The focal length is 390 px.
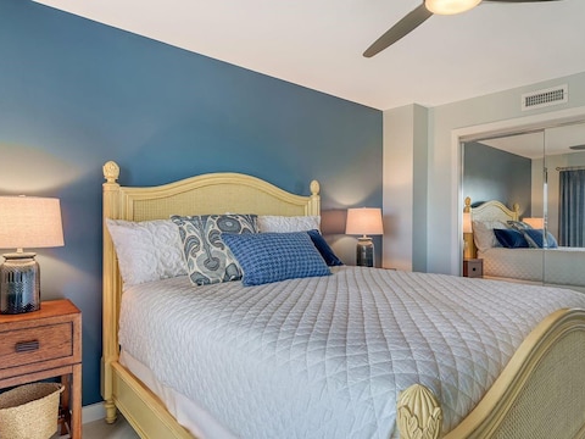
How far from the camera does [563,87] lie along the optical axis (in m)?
3.08

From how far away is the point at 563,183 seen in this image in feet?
10.7

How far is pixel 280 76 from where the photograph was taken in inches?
129

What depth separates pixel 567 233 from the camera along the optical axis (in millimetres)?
3230

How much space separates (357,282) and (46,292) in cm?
173

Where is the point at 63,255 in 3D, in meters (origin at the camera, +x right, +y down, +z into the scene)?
(-1.30, 0.21, 2.31)

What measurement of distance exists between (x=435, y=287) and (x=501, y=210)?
2.23 meters

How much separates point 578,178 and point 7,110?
13.5ft

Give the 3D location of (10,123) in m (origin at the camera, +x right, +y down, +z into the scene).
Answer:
(-1.50, -0.51, 2.18)

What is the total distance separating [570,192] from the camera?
3.23 meters

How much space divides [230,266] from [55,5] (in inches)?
70.2

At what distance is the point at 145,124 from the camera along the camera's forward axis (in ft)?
8.63

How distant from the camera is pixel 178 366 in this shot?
157 centimetres

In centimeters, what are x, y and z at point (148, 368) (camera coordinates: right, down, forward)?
(-70, 72, 193)

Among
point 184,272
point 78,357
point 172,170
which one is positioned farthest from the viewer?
point 172,170

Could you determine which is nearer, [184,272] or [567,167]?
[184,272]

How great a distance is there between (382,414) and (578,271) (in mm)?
3277

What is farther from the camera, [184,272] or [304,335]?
[184,272]

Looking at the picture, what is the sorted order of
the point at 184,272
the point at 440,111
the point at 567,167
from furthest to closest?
the point at 440,111
the point at 567,167
the point at 184,272

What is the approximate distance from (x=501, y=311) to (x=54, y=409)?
2104mm

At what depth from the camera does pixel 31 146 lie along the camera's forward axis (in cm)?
223

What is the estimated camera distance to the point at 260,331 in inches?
49.3

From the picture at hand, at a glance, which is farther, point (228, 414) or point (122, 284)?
point (122, 284)
